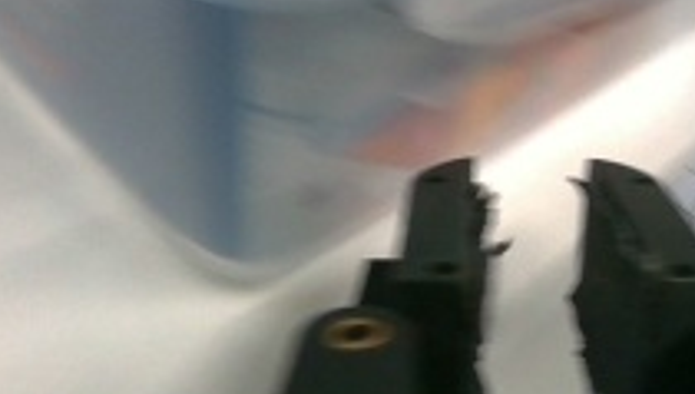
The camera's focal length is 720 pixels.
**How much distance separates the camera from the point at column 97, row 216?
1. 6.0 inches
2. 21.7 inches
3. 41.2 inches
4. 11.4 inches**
1

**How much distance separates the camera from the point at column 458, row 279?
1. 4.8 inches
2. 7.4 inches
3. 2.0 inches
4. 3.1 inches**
4

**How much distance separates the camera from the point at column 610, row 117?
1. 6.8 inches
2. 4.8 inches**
1

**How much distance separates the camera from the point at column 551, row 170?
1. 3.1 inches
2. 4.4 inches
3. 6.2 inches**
3

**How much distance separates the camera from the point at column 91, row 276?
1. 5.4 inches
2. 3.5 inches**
1

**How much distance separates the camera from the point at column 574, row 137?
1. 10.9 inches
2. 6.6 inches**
2

